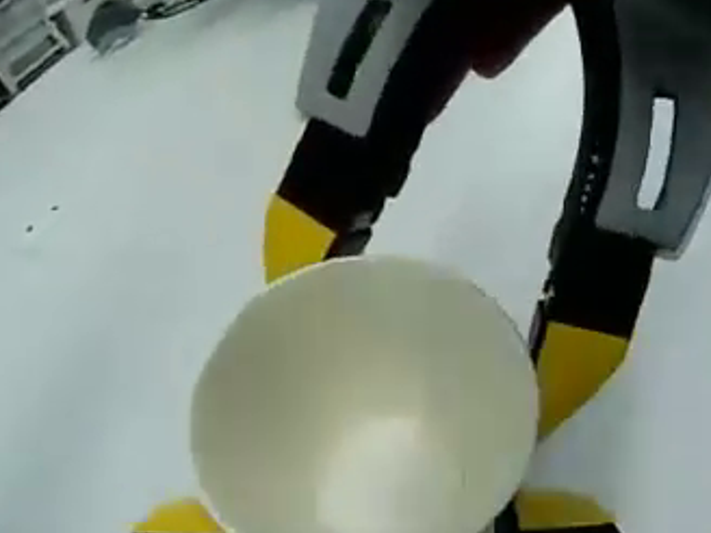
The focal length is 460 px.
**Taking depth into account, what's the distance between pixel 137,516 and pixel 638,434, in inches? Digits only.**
10.1

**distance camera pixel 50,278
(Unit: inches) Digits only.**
12.9

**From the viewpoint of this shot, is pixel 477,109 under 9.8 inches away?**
no

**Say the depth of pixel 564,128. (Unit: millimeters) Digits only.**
330

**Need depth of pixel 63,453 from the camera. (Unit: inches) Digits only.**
8.8

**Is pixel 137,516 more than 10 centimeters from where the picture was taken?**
yes

